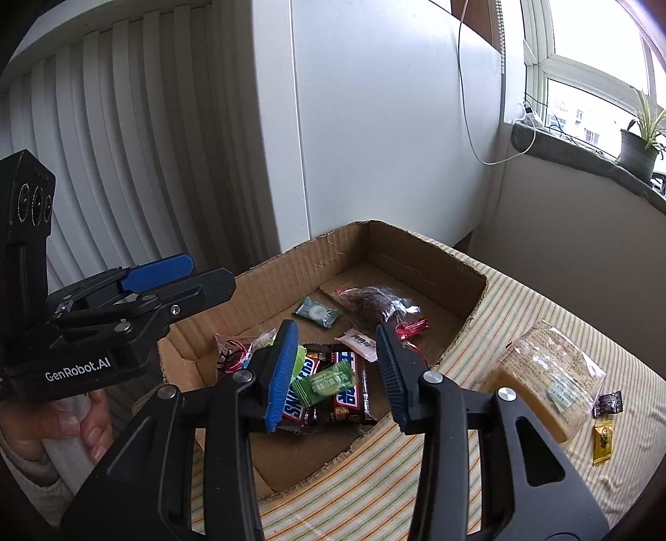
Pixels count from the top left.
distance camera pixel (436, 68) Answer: That's 274 millimetres.
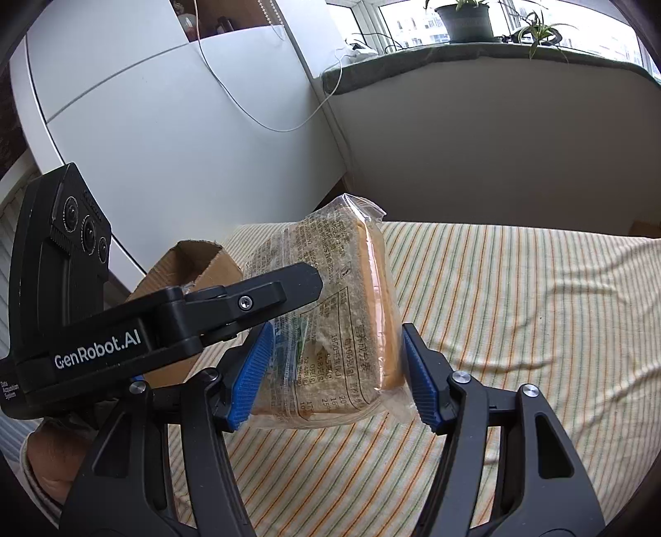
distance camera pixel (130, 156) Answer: That's 279 millimetres.
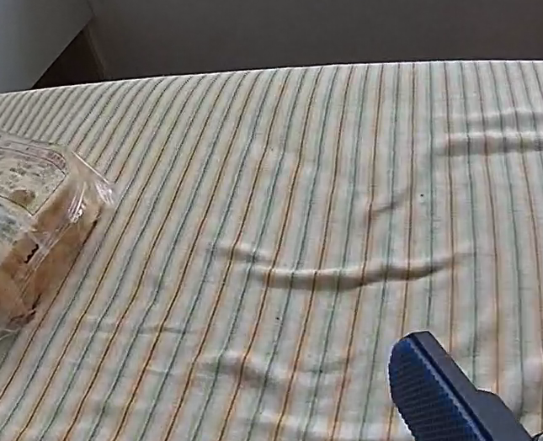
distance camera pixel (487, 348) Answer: That's 172 millimetres.
